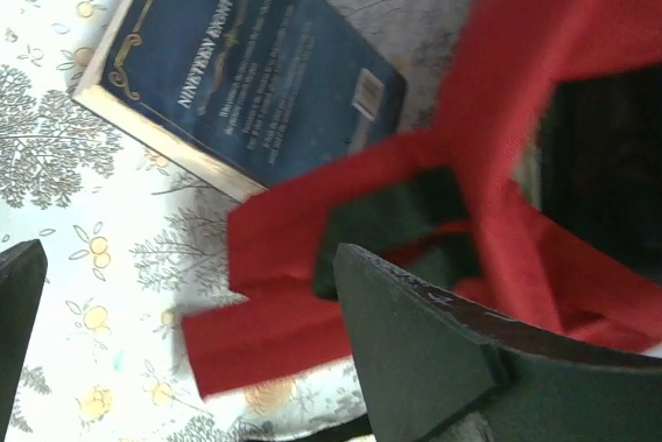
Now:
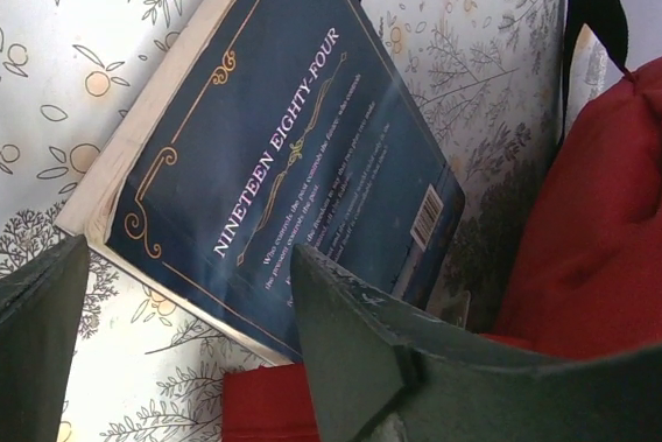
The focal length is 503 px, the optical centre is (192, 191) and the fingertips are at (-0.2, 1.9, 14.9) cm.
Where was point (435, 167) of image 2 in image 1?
[367, 56]
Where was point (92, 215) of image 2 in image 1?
[90, 79]
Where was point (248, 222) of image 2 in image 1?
[203, 86]
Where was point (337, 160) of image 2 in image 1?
[268, 45]
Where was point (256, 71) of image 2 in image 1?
out of view
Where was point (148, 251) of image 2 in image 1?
[130, 95]
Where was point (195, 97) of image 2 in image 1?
[145, 3]
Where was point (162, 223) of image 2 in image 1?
[137, 80]
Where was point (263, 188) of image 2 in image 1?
[211, 63]
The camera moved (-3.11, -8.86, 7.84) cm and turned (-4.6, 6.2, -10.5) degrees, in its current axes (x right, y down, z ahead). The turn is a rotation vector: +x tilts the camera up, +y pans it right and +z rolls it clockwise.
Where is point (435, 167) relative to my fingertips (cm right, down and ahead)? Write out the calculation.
Match in image 1: (367, 56)
Lens distortion: small
With the camera's turn undone = (367, 56) rotated by (4.6, -6.2, 10.5) degrees = (336, 46)
Shift in y = 46 - 167 = -121 px
Pixels from centre = 46 - 191 = -145 px
Depth = (focal length * move down - pixels from centre * move ahead) / shift = (503 * (-8.86) - (-145) * 7.84) / (-121) = (-4456.58 - (-1136.8)) / (-121) = -3319.78 / (-121) = 27.4 cm
Right of the camera = (x - centre x) * depth / focal length = (435 - 192) * 27.4 / 503 = 13.2 cm
Down from the camera = (y - centre y) * depth / focal length = (167 - 191) * 27.4 / 503 = -1.3 cm
From the fingertips = (right, down, depth) - fingertips = (13.2, -1.3, 27.4) - (-0.2, 1.9, 14.9) = (13.4, -3.2, 12.5) cm
Would closing now pinch that exact spot? no
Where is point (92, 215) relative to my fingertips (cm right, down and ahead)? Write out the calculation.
Match in image 1: (90, 79)
Lens distortion: small
With the camera's turn undone = (90, 79) rotated by (4.6, -6.2, 10.5) degrees = (56, 9)
Shift in y = 9 - 215 = -206 px
Pixels from centre = 9 - 191 = -182 px
Depth = (focal length * move down - pixels from centre * move ahead) / shift = (503 * (-8.86) - (-182) * 7.84) / (-206) = (-4456.58 - (-1426.88)) / (-206) = -3029.7 / (-206) = 14.7 cm
Right of the camera = (x - centre x) * depth / focal length = (92 - 192) * 14.7 / 503 = -2.9 cm
Down from the camera = (y - centre y) * depth / focal length = (215 - 191) * 14.7 / 503 = 0.7 cm
From the fingertips = (right, down, depth) - fingertips = (-2.9, 0.7, 14.7) - (-0.2, 1.9, 14.9) = (-2.7, -1.2, -0.2) cm
Would closing now pinch that exact spot? maybe
